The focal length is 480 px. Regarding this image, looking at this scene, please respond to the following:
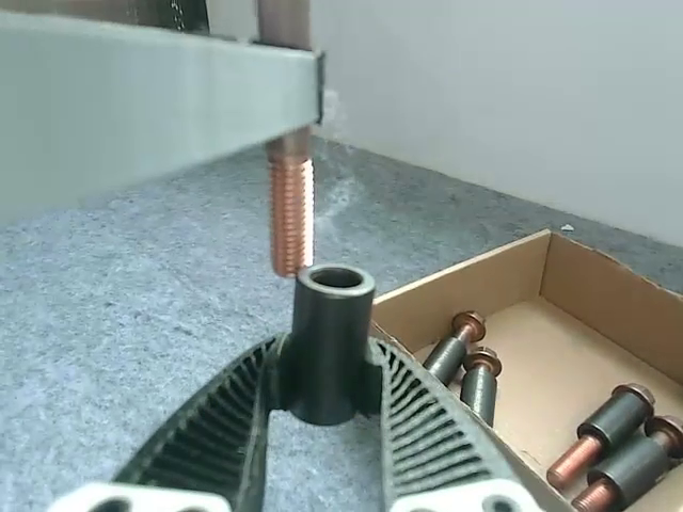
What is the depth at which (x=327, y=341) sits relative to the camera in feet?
0.341

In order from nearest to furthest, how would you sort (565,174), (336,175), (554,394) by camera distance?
1. (554,394)
2. (565,174)
3. (336,175)

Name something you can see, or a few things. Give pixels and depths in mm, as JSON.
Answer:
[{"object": "dark sleeve", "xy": [330, 340], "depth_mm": 104}]

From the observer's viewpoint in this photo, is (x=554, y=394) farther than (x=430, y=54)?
No

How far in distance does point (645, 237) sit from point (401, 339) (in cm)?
27.7

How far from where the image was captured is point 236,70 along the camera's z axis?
0.067 m

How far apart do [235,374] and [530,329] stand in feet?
0.829

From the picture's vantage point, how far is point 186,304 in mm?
334

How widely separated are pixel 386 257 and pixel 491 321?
103mm

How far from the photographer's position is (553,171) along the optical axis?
45.3cm

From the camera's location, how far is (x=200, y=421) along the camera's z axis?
89 millimetres

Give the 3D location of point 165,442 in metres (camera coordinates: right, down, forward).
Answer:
(-0.032, 0.032, 0.083)

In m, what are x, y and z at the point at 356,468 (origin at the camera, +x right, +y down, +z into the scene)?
(0.002, 0.101, 0.229)

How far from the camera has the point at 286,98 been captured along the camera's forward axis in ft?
0.263

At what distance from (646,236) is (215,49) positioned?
1.481 ft

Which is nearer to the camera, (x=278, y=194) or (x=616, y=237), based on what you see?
(x=278, y=194)

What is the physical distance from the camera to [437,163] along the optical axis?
0.533 m

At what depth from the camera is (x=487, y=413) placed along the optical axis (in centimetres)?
23.5
